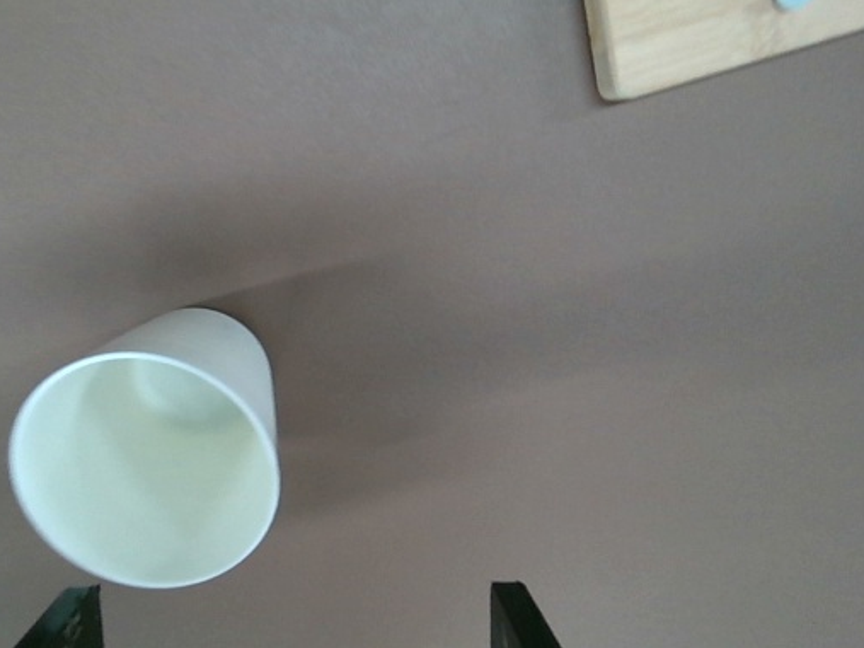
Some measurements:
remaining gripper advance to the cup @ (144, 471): 0.081 m.
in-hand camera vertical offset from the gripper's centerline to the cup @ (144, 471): Up: 0.007 m.
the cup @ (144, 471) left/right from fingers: Left: 0.060 m.
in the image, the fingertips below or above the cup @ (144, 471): Below.
